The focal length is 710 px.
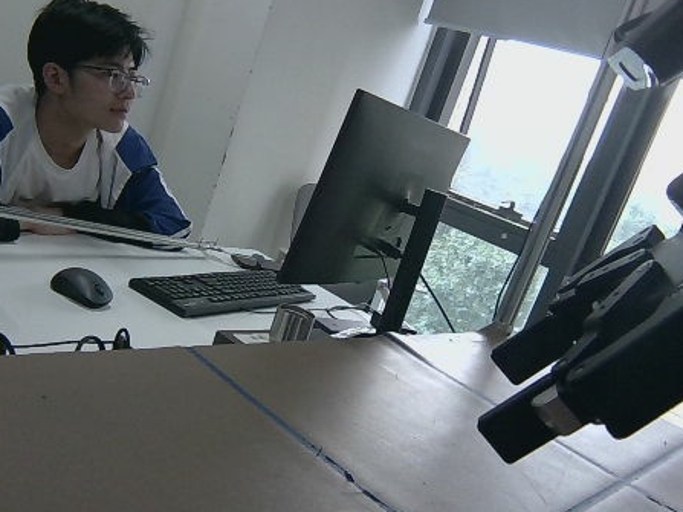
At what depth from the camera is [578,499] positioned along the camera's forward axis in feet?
2.59

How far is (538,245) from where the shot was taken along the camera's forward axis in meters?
1.38

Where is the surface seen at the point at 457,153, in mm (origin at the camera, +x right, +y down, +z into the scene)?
(229, -202, 1429)

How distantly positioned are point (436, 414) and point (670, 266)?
624 millimetres

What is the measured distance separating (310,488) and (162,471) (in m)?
0.13

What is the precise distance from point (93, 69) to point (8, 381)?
87.5 cm

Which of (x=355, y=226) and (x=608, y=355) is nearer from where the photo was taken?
(x=608, y=355)

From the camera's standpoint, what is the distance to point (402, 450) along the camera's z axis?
752 millimetres

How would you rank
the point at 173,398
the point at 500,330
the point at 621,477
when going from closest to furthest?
the point at 173,398 < the point at 621,477 < the point at 500,330

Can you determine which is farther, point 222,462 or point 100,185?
point 100,185

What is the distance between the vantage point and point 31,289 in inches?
42.32

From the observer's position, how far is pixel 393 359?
3.420 feet

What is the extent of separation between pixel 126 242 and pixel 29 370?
896mm

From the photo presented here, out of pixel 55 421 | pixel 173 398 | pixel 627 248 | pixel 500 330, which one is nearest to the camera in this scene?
pixel 627 248

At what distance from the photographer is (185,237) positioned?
1.63 m

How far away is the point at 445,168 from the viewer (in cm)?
140.7

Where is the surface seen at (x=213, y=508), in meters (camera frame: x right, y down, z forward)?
(-0.098, 0.192, 0.533)

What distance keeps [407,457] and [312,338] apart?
38.4 cm

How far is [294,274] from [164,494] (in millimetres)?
601

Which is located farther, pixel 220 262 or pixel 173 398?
pixel 220 262

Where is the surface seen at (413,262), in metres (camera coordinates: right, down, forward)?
(0.127, 0.011, 1.275)

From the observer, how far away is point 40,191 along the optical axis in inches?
54.79

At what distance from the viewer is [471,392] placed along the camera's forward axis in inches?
40.23
